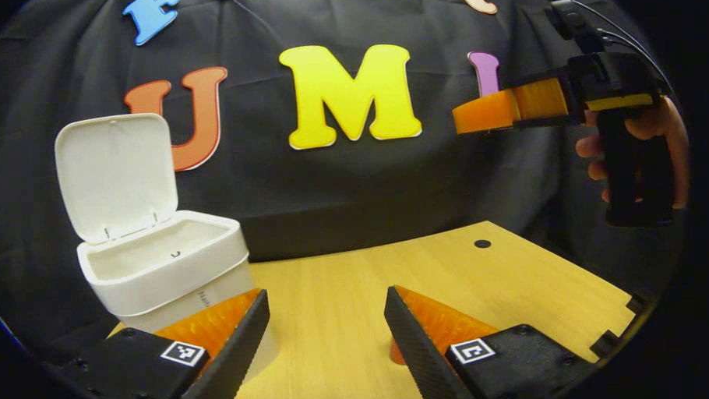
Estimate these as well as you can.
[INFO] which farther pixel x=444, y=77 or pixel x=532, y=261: pixel x=444, y=77
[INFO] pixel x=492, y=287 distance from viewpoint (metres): 0.447
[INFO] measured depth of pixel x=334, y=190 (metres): 0.593
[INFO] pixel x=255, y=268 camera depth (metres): 0.600
